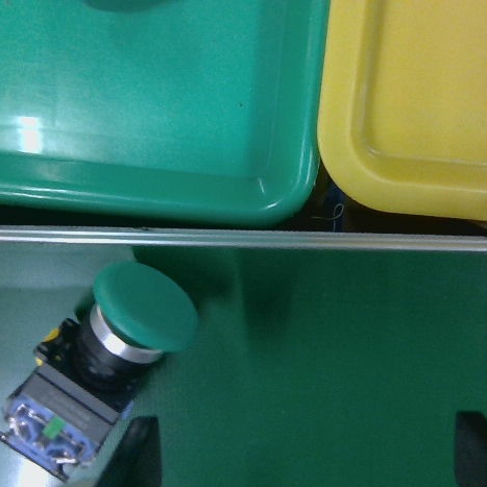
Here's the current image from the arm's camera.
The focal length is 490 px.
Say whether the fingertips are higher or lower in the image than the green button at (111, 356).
lower
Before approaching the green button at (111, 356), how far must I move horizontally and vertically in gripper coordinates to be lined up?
65 mm to the left and 21 mm up
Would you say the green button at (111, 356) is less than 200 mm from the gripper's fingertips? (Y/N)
Y
